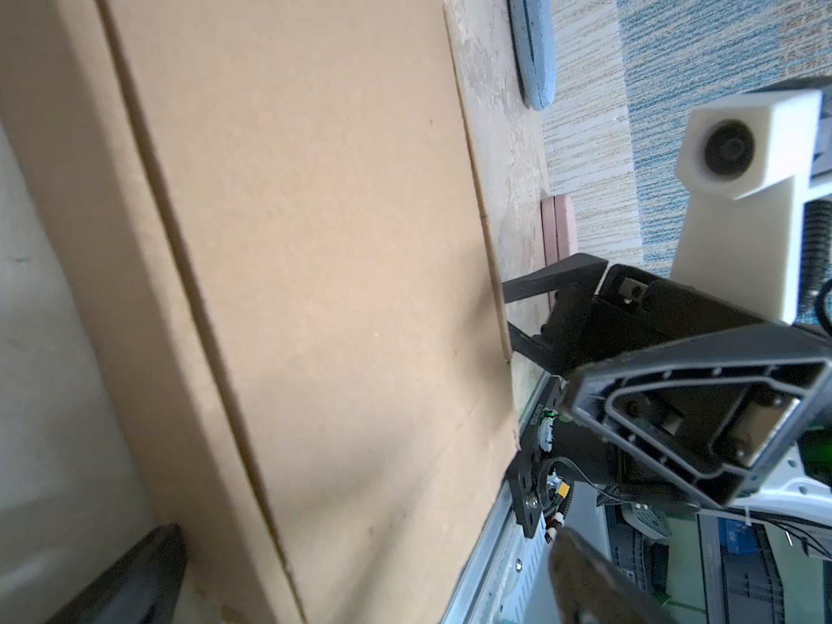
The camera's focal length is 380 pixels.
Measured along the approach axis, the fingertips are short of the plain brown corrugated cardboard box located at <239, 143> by 2.4 centimetres.
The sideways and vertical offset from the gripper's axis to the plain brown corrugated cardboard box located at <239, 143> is 2.4 centimetres left and 8.4 centimetres up.
